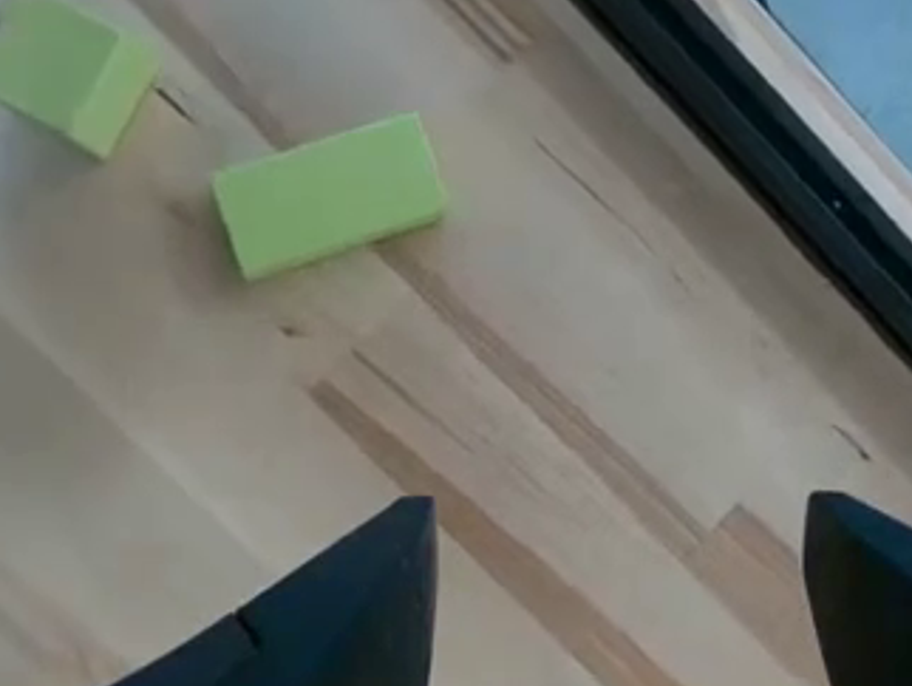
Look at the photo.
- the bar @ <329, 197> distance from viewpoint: 10.1 inches
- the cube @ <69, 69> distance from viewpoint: 9.1 inches
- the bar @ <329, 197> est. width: 1.2 inches
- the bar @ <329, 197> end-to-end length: 2.4 inches
